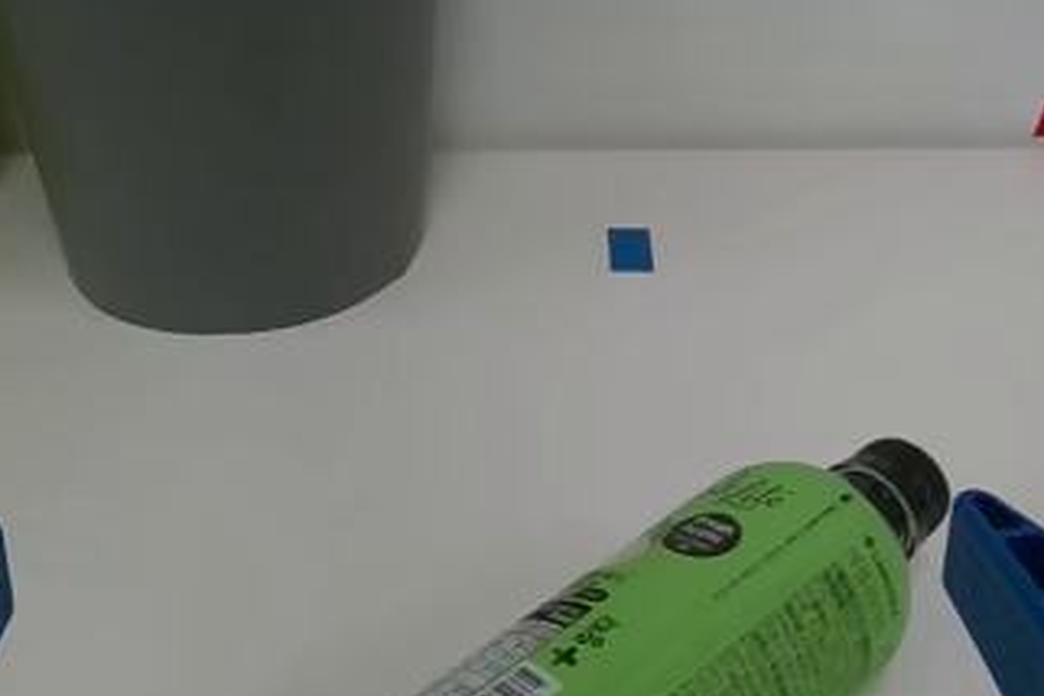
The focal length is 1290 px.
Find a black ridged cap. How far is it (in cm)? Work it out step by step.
Pixel: (905, 486)
Edge pixels: (869, 447), (936, 527)
Size in pixels = sqrt((936 - 869)**2 + (527 - 447)**2) = 104 px
True size ~ 2.8 cm
Distance = focal length * true size / size in pixels = 1290 * 2.8 / 104 = 34.7 cm
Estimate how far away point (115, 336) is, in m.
0.51
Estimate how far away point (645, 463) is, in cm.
43.6
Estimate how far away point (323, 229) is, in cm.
50.2
